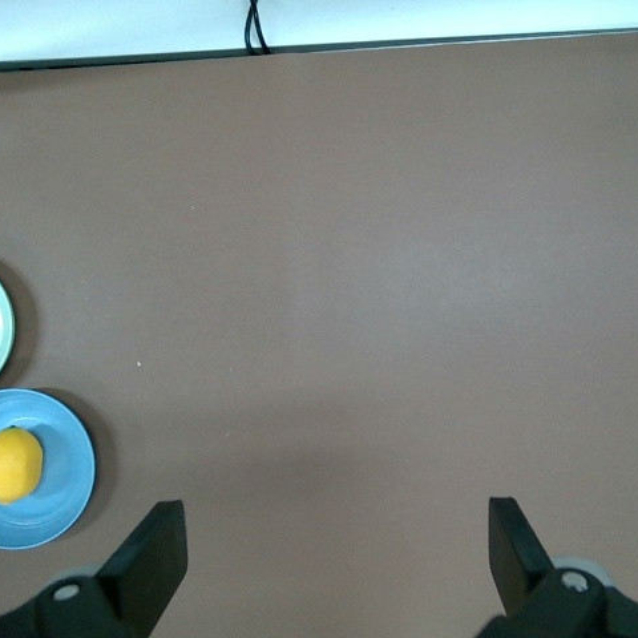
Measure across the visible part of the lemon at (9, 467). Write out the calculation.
Actual size ≈ 8.6 cm
Edges: (1, 502), (20, 429)
Size in the image = √((20 − 1)² + (502 − 429)²) = 75 px
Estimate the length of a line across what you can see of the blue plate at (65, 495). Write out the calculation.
Actual size ≈ 19.7 cm
Edges: (19, 390), (19, 549)
Size in the image = 549 − 390 = 159 px
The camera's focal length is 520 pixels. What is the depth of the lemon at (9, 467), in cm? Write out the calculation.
Depth = focal length × actual size / size in the image = 520 × 8.6 / 75 = 59.6 cm
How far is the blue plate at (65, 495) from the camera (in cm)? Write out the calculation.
Depth = focal length × actual size / size in the image = 520 × 19.7 / 159 = 64.4 cm
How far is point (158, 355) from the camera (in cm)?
65.4
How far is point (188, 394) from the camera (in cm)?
65.4
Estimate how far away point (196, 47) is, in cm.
64.7
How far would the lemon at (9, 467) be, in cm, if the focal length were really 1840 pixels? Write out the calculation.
Depth = focal length × actual size / size in the image = 1840 × 8.6 / 75 = 211.0 cm
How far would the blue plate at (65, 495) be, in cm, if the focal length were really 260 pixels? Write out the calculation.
Depth = focal length × actual size / size in the image = 260 × 19.7 / 159 = 32.2 cm
